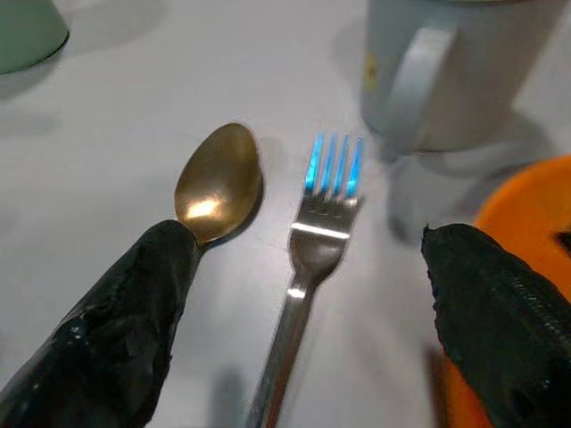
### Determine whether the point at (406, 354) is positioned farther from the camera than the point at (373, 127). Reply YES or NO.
NO

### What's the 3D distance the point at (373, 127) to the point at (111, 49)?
around 19.5 cm

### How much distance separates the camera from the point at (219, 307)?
around 14.7 cm

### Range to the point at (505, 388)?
around 6.4 cm

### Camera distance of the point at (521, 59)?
around 13.8 cm

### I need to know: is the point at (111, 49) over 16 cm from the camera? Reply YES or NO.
YES

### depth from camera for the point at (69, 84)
around 24.3 cm

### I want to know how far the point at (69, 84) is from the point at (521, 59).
around 25.8 cm

